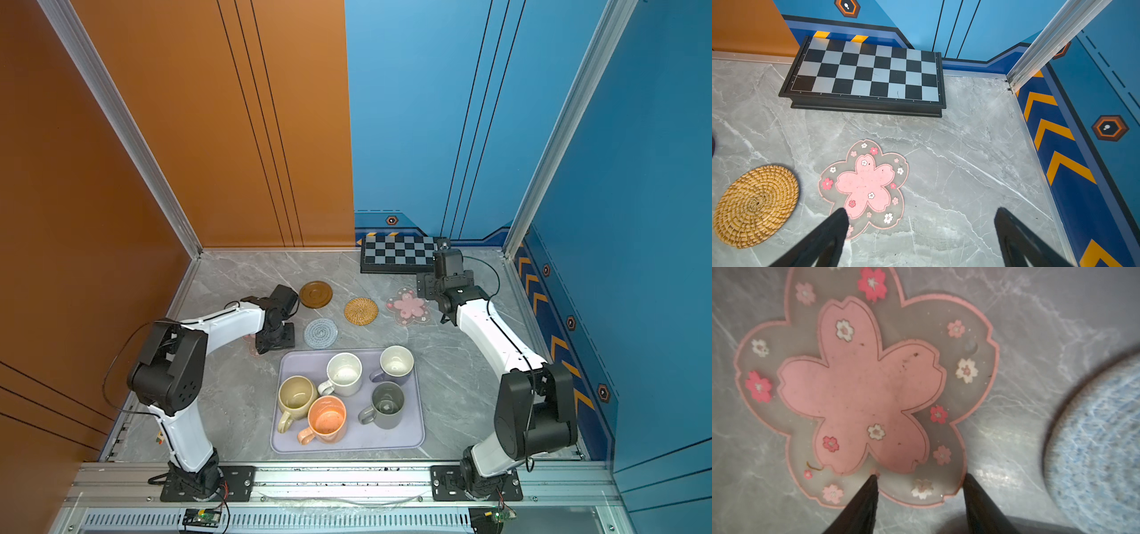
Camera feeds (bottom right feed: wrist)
distance from fingertips to the pink flower coaster at (x=860, y=396) - 2.5 inches.
